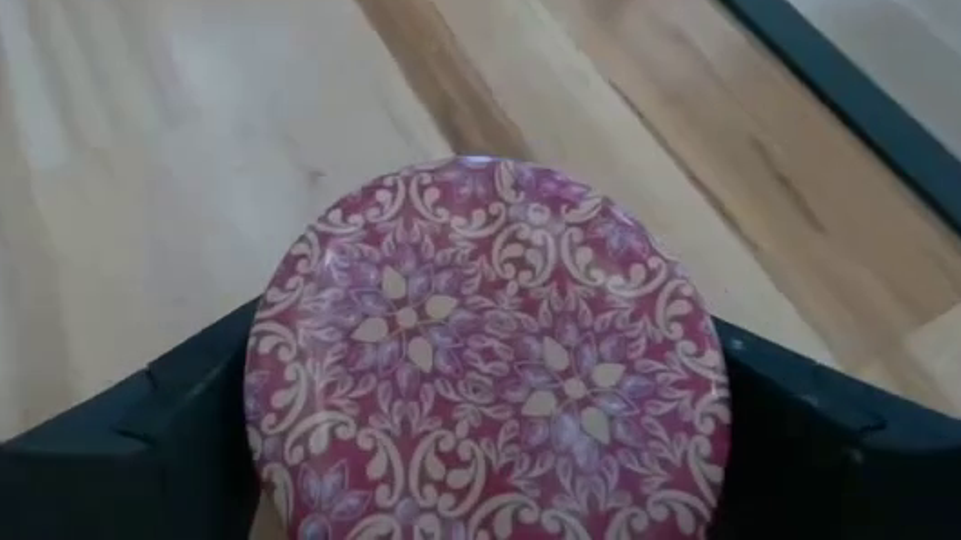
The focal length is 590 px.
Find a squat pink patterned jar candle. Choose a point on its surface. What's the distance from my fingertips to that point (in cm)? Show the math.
Where the fingertips would meet: pixel (474, 313), depth ≈ 10.9 cm
Squat pink patterned jar candle: pixel (487, 382), depth ≈ 7.2 cm
Ahead = object depth - fingertip depth = 7.2 - 10.9 = -3.7 cm
Right of the fingertips ≈ -0.2 cm
Down from the fingertips ≈ 0.2 cm
Straight-line distance = √(ahead² + right² + down²) = √((-3.7)² + (-0.2)² + 0.2²) = 3.7 cm
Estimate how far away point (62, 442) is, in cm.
5.5
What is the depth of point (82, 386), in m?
0.116
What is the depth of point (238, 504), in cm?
7.9
